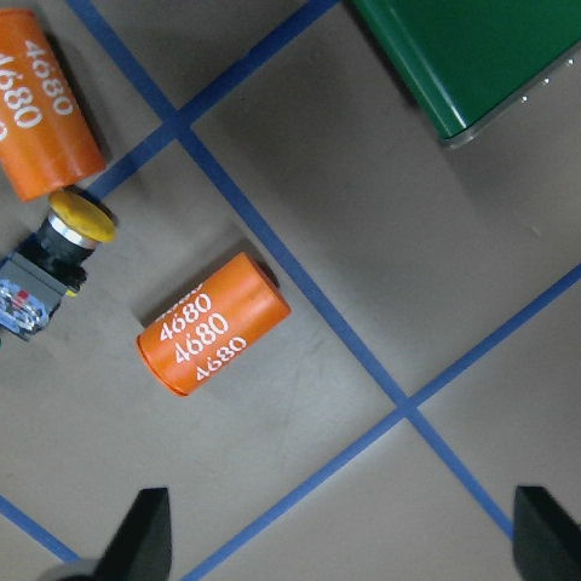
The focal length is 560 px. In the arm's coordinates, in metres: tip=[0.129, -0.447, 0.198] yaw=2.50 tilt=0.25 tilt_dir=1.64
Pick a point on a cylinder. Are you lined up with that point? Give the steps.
Cylinder: at (237, 305)
Where the gripper would land: (277, 315)
Error right in the image ~ -0.022 m
Error up in the image ~ 0.007 m
Image right, in the arm's axes = (cos(yaw), sin(yaw)) = (cos(2.50), sin(2.50)) = (-0.801, 0.598)
Image up, in the arm's axes = (-sin(yaw), cos(yaw)) = (-0.598, -0.801)
Move = error right * image right + error up * image up = -0.022 * (-0.801, 0.598) + 0.007 * (-0.598, -0.801) = (0.013, -0.019) m
Goal = tip + move = (0.129, -0.447) + (0.013, -0.019) = (0.142, -0.466) m
Length of the move = sqrt(0.013**2 + (-0.019)**2) = 0.023 m
Lined up (within 0.02 m)? 0.023 >= 0.02, so no
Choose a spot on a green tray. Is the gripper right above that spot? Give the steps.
Green tray: at (465, 55)
Where the gripper would land: (277, 315)
Error right in the image ~ 0.087 m
Error up in the image ~ 0.132 m
Image right, in the arm's axes = (cos(yaw), sin(yaw)) = (cos(2.50), sin(2.50)) = (-0.801, 0.598)
Image up, in the arm's axes = (-sin(yaw), cos(yaw)) = (-0.598, -0.801)
Move = error right * image right + error up * image up = 0.087 * (-0.801, 0.598) + 0.132 * (-0.598, -0.801) = (-0.149, -0.054) m
Goal = tip + move = (0.129, -0.447) + (-0.149, -0.054) = (-0.020, -0.501) m
Length of the move = sqrt((-0.149)**2 + (-0.054)**2) = 0.158 m
Lined up (within 0.02 m)? 0.158 >= 0.02, so no
